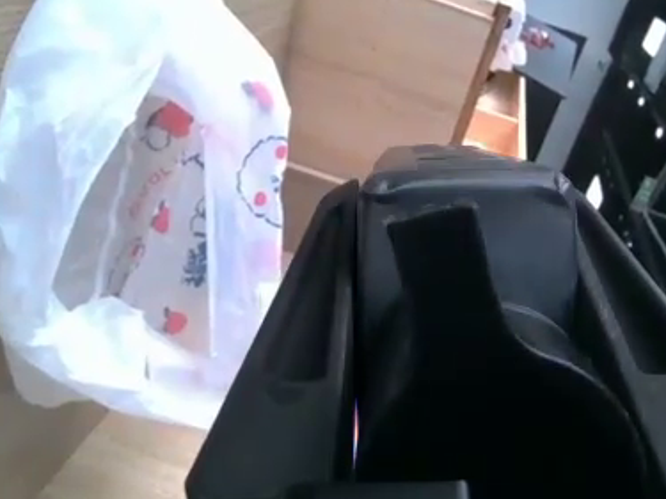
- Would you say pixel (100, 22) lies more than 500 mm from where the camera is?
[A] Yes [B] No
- B
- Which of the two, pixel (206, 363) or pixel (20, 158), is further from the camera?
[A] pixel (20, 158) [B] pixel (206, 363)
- B
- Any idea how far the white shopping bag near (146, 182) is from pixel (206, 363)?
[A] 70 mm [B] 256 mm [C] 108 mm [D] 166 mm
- D
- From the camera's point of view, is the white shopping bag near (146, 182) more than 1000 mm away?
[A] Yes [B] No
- B
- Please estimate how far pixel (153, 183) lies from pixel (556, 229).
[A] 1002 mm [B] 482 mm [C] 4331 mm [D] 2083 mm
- B
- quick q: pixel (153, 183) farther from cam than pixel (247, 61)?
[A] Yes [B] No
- A
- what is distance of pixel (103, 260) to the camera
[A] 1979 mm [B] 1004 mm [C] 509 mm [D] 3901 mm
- C
